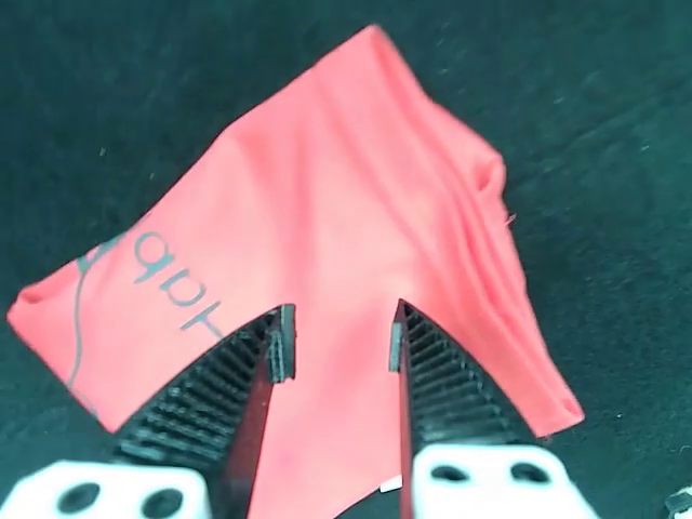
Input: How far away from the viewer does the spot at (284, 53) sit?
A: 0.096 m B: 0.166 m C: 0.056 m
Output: B
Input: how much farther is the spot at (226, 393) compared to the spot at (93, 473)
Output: 0.024 m
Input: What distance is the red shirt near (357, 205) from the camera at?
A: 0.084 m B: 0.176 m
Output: B
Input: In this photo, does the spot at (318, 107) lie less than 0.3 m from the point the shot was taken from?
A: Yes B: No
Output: A
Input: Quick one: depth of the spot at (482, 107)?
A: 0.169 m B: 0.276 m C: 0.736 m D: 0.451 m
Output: A
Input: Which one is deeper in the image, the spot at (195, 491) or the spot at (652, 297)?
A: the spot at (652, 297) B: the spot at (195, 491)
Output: A
